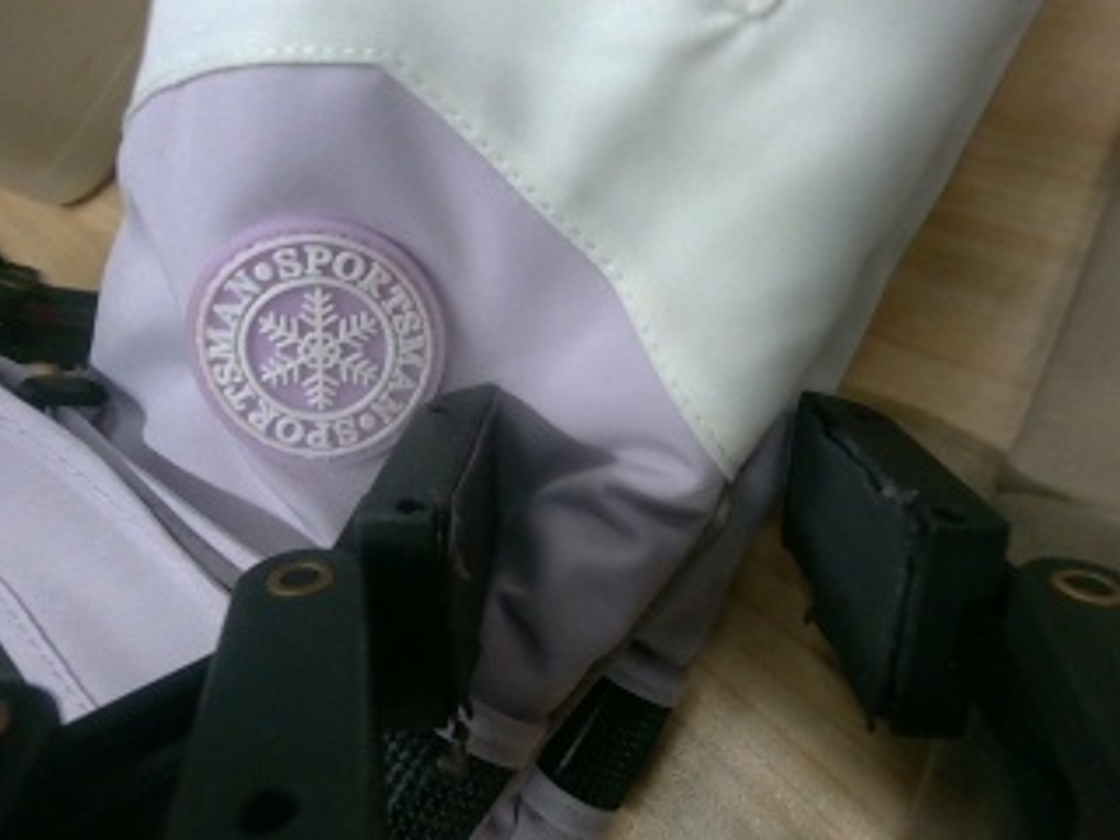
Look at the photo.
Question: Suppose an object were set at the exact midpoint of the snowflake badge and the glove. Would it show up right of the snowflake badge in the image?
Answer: yes

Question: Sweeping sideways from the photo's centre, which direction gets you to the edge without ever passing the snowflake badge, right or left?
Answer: right

